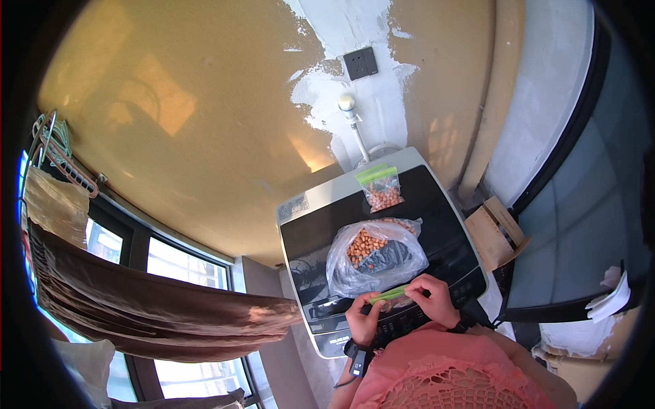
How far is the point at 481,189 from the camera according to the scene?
47.97 inches

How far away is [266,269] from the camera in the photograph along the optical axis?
1414 mm

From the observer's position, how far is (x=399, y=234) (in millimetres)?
490

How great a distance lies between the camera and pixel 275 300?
1.753 ft

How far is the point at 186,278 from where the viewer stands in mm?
1169

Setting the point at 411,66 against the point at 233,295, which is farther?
the point at 411,66

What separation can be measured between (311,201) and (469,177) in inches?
39.37

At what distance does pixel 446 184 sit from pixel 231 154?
1.27 metres

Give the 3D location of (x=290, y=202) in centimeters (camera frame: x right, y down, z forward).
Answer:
(-16.7, 0.8, 70.6)

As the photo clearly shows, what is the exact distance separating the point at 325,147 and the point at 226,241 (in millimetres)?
770

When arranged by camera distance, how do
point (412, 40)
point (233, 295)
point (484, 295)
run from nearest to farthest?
point (233, 295) → point (412, 40) → point (484, 295)

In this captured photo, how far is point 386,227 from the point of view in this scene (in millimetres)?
499

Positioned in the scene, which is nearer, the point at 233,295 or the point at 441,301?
the point at 441,301

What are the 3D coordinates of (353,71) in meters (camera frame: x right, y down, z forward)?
(0.040, -0.369, 0.515)

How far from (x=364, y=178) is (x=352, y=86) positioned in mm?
282

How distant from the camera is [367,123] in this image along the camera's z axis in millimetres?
695

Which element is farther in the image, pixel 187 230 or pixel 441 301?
pixel 187 230

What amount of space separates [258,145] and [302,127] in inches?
6.09

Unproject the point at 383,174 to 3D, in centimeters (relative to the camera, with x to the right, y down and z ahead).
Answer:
(12.6, -7.5, 58.4)

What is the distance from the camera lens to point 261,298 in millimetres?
466

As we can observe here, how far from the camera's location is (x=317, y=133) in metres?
0.67

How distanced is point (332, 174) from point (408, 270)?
0.51m

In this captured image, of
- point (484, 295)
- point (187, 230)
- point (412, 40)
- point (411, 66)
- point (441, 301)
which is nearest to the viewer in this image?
point (441, 301)
